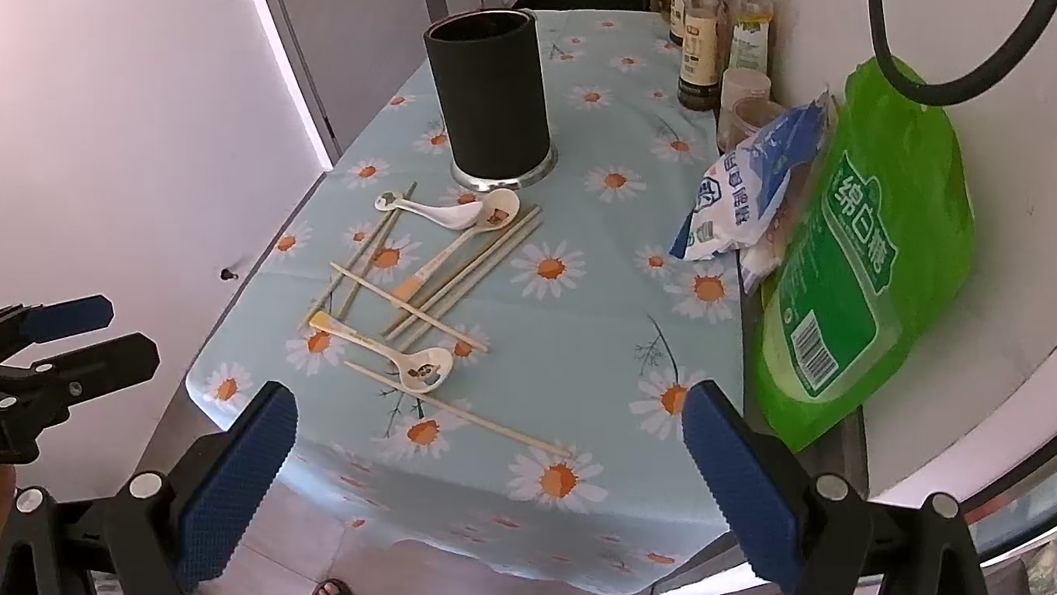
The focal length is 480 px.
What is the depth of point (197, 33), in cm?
131.4
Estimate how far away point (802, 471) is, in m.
0.068
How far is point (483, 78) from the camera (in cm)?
40.8
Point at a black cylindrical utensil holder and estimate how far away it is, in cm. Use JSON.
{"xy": [483, 53], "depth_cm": 39.0}
